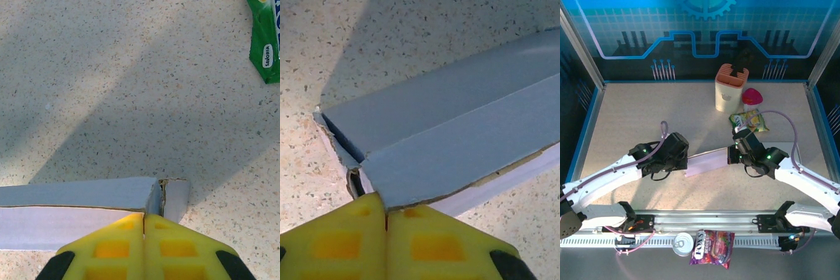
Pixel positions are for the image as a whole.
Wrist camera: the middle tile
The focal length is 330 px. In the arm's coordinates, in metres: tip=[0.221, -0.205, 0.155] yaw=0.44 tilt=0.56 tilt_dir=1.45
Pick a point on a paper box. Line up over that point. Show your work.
Paper box: at (491, 137)
Where the gripper would land: (324, 143)
Offset right in the picture ≈ 0.035 m
Offset up in the picture ≈ 0.020 m
Picture right, in the arm's axes = (cos(yaw), sin(yaw)) = (cos(0.44), sin(0.44)) = (0.905, 0.426)
Picture up, in the arm's axes = (-sin(yaw), cos(yaw)) = (-0.426, 0.905)
Move = offset right × picture right + offset up × picture up = 0.035 × (0.905, 0.426) + 0.020 × (-0.426, 0.905) = (0.023, 0.033) m
Goal = tip + move = (0.221, -0.205) + (0.023, 0.033) = (0.244, -0.172) m
Distance to move = √(0.023² + 0.033²) = 0.040 m
Already lined up (within 0.02 m)? 0.040 ≥ 0.02, so no
